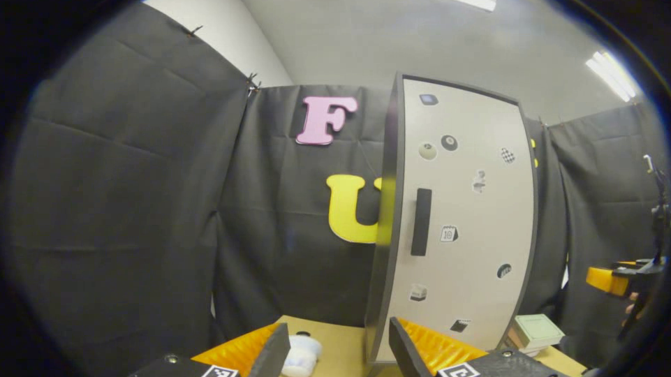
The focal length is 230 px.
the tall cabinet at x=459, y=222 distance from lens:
16.2 inches.
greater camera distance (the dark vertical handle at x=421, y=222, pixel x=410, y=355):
The dark vertical handle at x=421, y=222.
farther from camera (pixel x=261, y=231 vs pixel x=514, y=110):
Pixel x=261, y=231.
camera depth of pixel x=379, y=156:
41.0 inches.
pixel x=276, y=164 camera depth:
41.9 inches.
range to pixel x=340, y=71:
97.4 inches.
